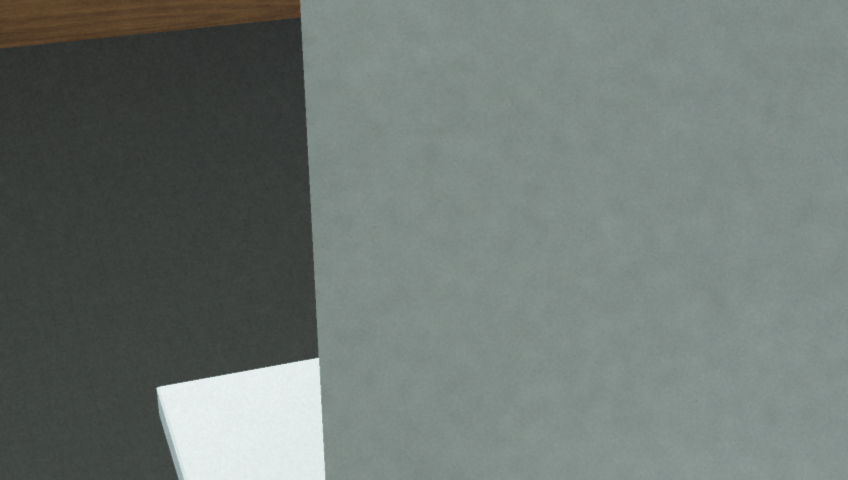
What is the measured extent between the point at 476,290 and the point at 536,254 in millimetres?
36

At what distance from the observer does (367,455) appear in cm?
81.0

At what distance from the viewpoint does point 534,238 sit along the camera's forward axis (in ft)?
2.386

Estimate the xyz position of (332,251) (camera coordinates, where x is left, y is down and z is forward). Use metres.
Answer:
(0.043, 0.005, 0.756)

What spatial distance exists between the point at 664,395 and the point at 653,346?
0.090 ft

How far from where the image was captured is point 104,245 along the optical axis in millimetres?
3185

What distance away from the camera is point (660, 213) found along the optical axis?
2.317 feet

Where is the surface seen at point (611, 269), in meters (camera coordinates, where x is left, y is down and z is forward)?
(-0.085, 0.013, 0.726)

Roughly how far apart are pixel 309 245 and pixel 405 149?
246.5 cm

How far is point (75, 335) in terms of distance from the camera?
2.892 metres

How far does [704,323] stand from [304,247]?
2468mm

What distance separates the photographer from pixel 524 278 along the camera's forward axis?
0.738 metres

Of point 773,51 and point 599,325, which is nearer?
point 773,51

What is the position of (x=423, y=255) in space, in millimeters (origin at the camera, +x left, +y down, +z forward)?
(0, 7, 745)

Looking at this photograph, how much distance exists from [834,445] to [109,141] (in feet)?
9.916

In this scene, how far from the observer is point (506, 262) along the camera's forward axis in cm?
73.7

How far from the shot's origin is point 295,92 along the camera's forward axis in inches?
151.12

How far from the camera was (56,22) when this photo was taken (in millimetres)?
4113

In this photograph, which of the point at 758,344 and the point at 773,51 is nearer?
the point at 773,51

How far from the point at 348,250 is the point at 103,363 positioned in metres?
2.134
